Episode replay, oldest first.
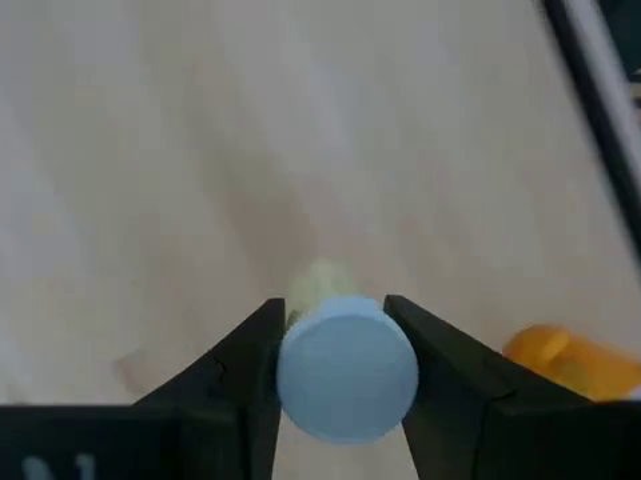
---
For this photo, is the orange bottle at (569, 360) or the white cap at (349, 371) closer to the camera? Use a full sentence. Of the orange bottle at (569, 360) and the white cap at (349, 371), the shallower in depth is the white cap.
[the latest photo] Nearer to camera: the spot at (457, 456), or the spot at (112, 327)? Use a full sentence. Looking at the spot at (457, 456) and the spot at (112, 327), what sits nearer the lens is the spot at (457, 456).
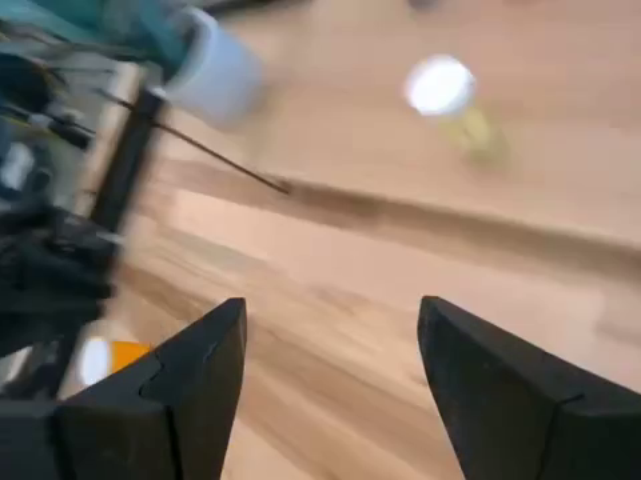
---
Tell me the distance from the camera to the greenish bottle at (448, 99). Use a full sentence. The scene depth at the greenish bottle at (448, 99) is 19.6 centimeters.
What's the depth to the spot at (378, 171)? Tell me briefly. The spot at (378, 171) is at a depth of 28.1 centimeters.
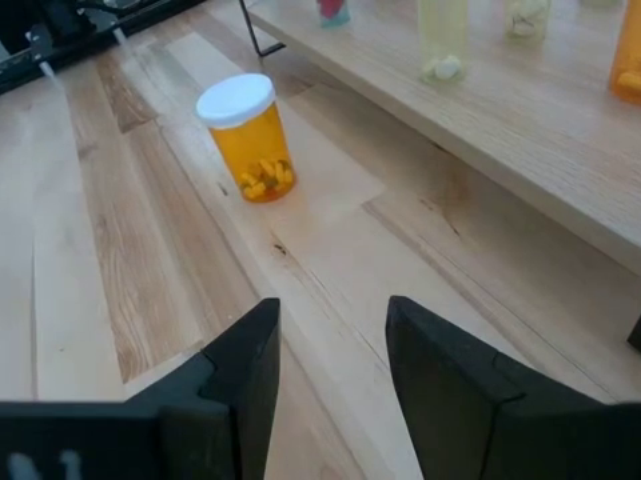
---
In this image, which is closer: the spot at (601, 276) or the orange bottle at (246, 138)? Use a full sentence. The spot at (601, 276) and the orange bottle at (246, 138) differ in depth, and the closer of them is the spot at (601, 276).
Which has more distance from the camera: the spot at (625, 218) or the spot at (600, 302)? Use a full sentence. In this photo, of the spot at (600, 302) and the spot at (625, 218), the more distant one is the spot at (600, 302).
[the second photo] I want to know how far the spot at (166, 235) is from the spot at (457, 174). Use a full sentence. The spot at (166, 235) and the spot at (457, 174) are 35.6 centimeters apart.
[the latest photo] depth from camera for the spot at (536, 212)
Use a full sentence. The z-distance from the camera to the spot at (536, 212) is 22.8 centimeters.
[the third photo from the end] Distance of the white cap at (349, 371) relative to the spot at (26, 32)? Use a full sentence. As the crow flies, the spot at (26, 32) to the white cap at (349, 371) is 16.6 centimeters.
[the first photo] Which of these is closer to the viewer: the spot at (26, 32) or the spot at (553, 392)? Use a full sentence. Comparing the spot at (26, 32) with the spot at (553, 392), the nearer to the camera is the spot at (553, 392).
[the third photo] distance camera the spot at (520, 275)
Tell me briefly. The spot at (520, 275) is at a depth of 20.5 centimeters.
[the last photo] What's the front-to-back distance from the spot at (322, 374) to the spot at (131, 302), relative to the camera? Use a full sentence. The depth of the spot at (131, 302) minus the depth of the spot at (322, 374) comes out to 5.5 centimeters.
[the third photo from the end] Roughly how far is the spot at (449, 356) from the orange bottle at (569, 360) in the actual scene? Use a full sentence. As the crow flies, the spot at (449, 356) to the orange bottle at (569, 360) is 13.0 centimeters.
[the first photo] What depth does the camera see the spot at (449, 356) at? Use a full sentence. The estimated depth of the spot at (449, 356) from the camera is 7.3 centimeters.
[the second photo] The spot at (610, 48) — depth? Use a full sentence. The camera is separated from the spot at (610, 48) by 21.9 centimeters.
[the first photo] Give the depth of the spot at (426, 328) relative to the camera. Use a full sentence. Measured from the camera, the spot at (426, 328) is 8.5 centimeters away.
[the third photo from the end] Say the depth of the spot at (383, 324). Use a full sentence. Measured from the camera, the spot at (383, 324) is 8.0 centimeters away.
